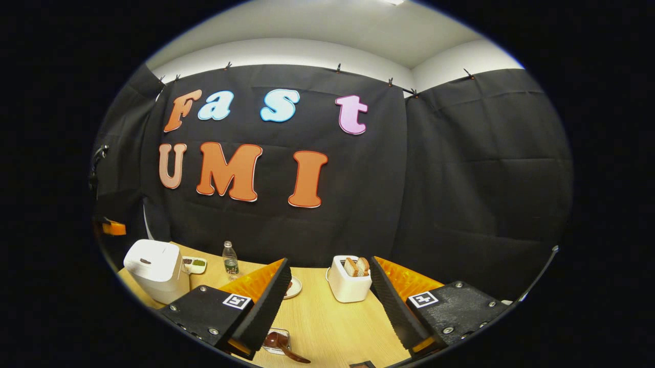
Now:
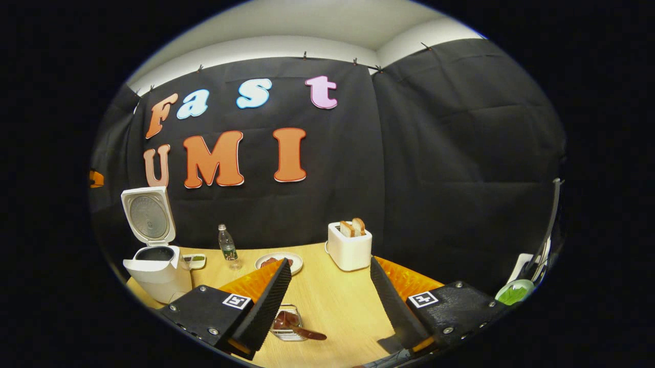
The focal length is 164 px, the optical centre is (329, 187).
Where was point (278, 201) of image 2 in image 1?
[288, 224]
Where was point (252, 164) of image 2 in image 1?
[268, 183]
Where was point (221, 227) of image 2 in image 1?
[227, 243]
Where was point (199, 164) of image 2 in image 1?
[214, 172]
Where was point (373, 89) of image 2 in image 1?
[405, 116]
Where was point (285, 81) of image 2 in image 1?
[315, 96]
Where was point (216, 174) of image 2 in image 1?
[230, 186]
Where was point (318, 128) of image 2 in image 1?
[341, 154]
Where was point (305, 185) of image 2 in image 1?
[318, 212]
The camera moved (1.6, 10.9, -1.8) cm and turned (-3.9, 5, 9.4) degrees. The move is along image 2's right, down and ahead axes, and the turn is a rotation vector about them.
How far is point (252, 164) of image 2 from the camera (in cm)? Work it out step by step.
Same point in image 1: (268, 183)
Lens distortion: too large to triangulate
Estimated depth ≈ 74.0 cm
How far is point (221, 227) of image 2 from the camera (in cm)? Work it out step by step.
Same point in image 1: (227, 243)
Lens distortion: too large to triangulate
Estimated depth ≈ 52.3 cm
